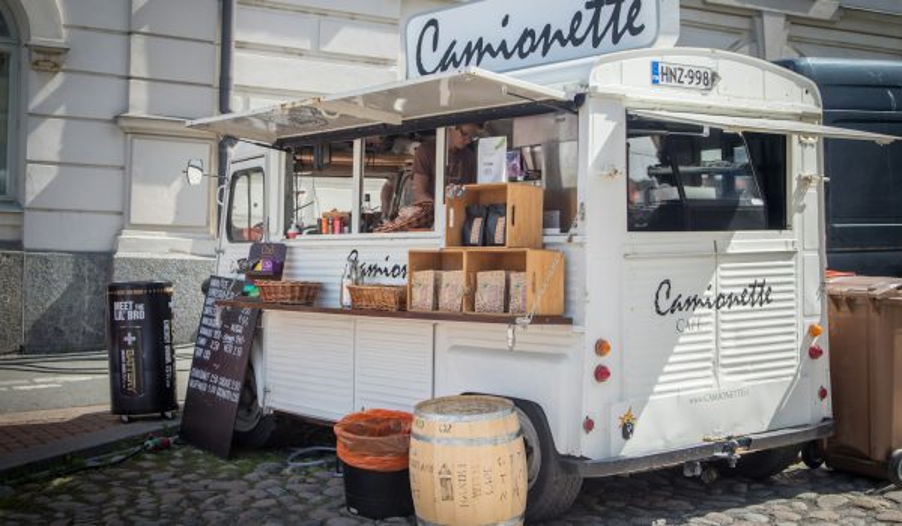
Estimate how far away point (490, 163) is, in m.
5.41
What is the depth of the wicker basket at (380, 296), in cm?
557.4
